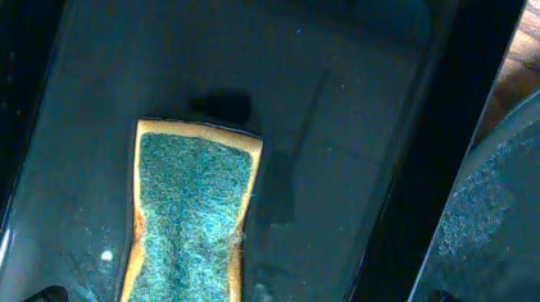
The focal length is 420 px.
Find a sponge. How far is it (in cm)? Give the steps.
Location: (196, 158)
Edges: (133, 223), (241, 236)
Size in pixels = √((241 - 133)² + (236 - 223)²) = 109 px
Actual size ≈ 4.6 cm
Distance = focal length × actual size / size in pixels = 420 × 4.6 / 109 = 17.7 cm
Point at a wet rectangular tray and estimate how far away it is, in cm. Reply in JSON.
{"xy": [316, 40], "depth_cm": 19.6}
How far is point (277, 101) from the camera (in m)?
0.198
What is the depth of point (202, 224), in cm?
17.6
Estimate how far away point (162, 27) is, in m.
0.190
